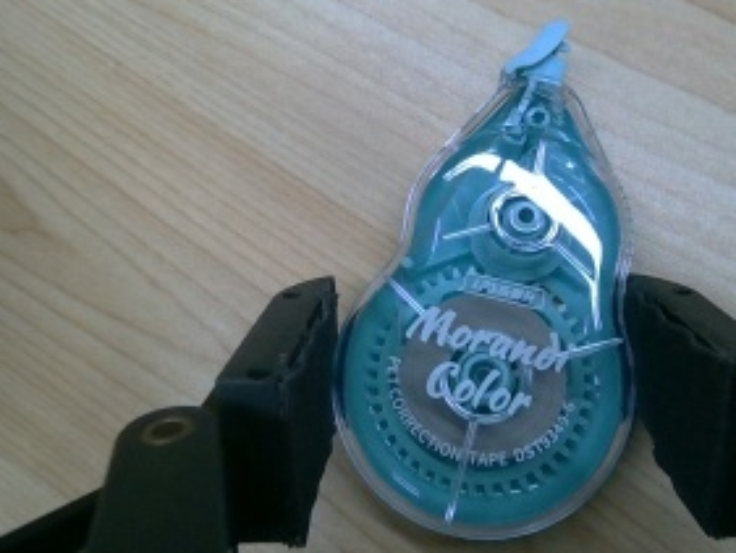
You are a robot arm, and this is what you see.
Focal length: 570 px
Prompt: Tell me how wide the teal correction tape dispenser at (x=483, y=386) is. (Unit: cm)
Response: around 3.8 cm

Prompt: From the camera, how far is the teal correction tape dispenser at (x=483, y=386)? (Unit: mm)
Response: around 83 mm

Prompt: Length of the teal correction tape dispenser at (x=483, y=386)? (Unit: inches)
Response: around 2.5 in

